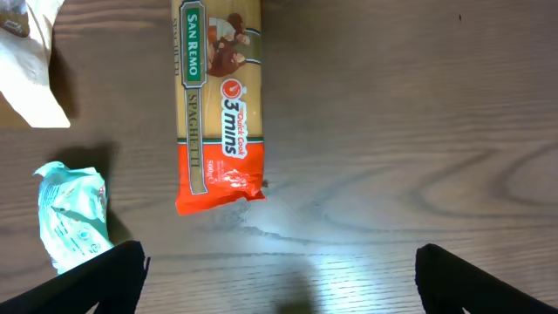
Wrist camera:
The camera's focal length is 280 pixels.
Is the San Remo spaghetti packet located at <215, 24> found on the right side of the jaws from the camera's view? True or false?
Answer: false
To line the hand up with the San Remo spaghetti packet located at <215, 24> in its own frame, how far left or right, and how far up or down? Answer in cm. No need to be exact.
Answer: left by 6 centimeters, then up by 7 centimeters
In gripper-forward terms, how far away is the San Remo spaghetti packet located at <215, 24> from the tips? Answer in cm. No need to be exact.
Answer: approx. 22 centimeters
